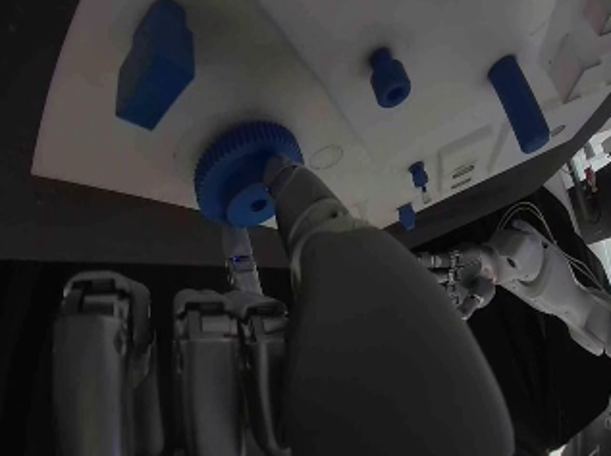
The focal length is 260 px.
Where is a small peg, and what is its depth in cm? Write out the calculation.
Position in the image: (390, 79)
Opposite edges: (379, 49), (397, 104)
Size in pixels = √((397 − 379)² + (104 − 49)²) = 58 px
Physical size ≈ 1.7 cm
Depth = focal length × physical size / size in pixels = 260 × 1.7 / 58 = 7.6 cm
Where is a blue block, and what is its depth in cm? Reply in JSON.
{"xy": [157, 60], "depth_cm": 4.7}
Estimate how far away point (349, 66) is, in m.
0.082
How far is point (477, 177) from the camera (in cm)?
27.3
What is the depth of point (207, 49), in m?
0.073
